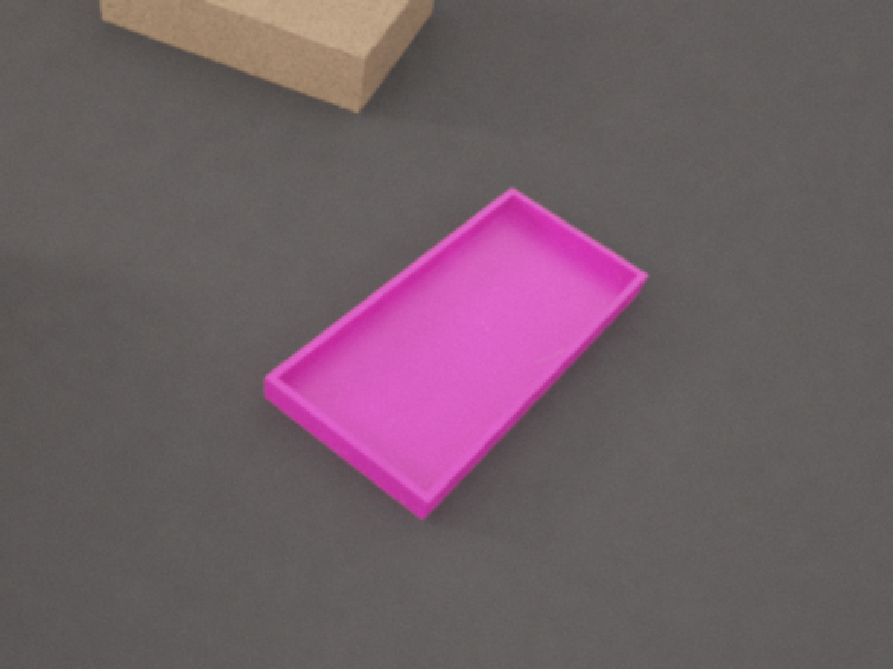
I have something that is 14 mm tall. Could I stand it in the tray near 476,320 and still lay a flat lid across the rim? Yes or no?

no

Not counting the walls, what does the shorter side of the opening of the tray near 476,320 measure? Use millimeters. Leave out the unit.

74

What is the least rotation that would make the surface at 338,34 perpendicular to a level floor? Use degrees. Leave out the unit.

90

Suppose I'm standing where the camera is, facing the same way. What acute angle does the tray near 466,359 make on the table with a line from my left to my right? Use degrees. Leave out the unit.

52

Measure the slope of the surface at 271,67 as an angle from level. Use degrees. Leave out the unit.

90

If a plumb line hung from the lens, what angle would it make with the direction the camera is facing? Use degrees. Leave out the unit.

42

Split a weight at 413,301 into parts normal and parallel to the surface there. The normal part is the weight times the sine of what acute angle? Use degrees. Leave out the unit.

90

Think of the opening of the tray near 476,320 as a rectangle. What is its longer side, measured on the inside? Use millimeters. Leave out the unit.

162

